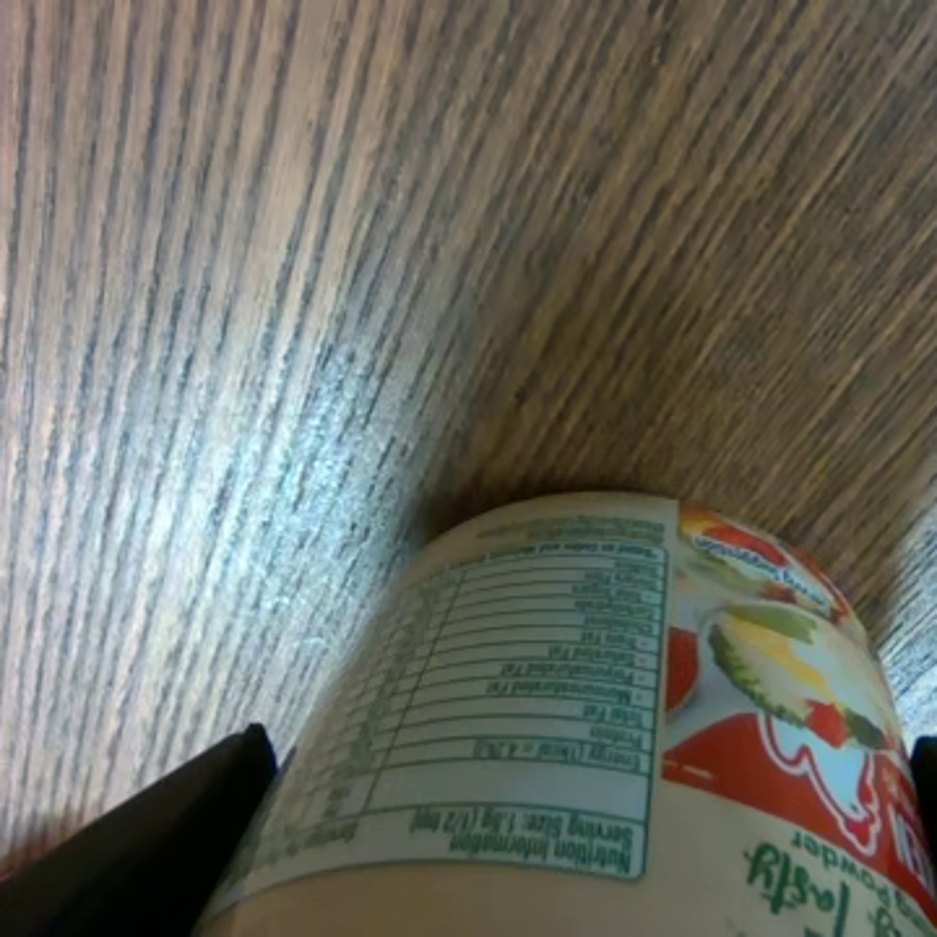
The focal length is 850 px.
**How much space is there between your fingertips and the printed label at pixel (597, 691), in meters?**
Roughly 0.03 meters

